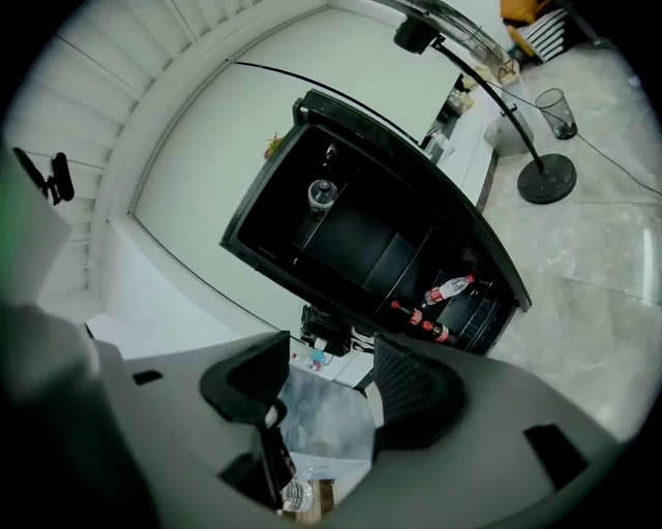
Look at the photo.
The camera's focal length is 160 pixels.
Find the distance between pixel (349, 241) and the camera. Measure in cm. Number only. 65.0
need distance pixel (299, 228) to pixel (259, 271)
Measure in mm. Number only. 334
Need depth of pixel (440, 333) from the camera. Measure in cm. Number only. 43.7
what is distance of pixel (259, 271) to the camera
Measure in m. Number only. 0.337
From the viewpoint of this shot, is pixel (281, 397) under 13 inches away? no
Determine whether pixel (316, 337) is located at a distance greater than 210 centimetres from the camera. no
